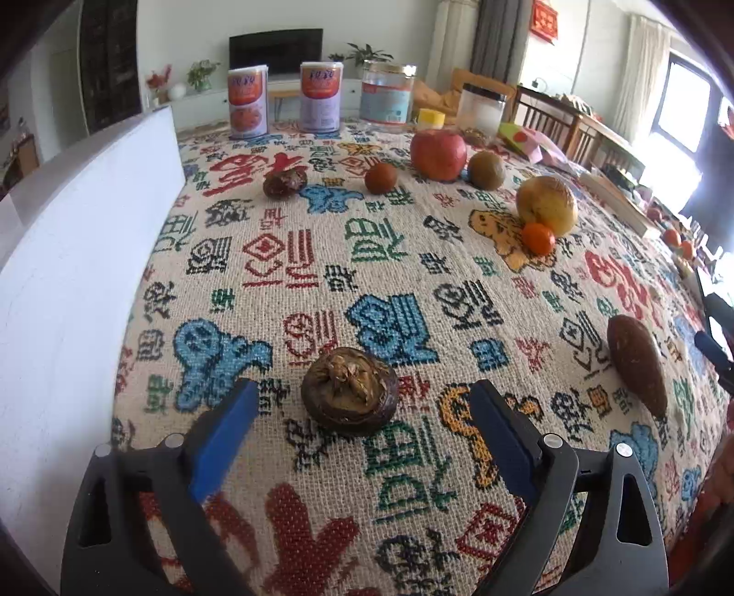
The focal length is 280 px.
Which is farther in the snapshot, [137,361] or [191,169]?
[191,169]

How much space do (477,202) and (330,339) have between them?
0.224 meters

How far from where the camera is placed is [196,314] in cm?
15.1

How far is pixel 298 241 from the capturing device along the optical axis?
0.202m

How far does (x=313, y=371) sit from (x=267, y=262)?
10.2cm

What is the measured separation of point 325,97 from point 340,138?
0.232 feet

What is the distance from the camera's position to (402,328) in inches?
6.26

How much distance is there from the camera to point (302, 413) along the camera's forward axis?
0.122 meters

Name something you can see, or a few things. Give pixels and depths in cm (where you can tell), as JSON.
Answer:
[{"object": "white box", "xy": [69, 256]}, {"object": "yellow pear", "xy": [547, 205], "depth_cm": 20.9}, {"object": "small yellow-lidded jar", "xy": [431, 119], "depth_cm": 40.2}, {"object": "small brown fruit", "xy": [380, 178], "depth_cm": 24.2}, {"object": "dark brown water chestnut", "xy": [349, 390]}, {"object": "clear container", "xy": [482, 112]}]

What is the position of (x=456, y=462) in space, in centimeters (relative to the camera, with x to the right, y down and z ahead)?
(4.3, 7.4, 11.2)

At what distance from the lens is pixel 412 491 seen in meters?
0.103

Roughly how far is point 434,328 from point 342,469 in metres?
0.093

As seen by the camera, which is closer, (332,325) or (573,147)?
(332,325)

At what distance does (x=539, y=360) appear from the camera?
15.1cm

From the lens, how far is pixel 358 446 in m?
0.115

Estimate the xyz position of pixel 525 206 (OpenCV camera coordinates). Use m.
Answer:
(0.159, -0.095, 0.233)

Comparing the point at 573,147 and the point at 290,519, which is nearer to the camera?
the point at 290,519

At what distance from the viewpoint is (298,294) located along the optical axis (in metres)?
0.169
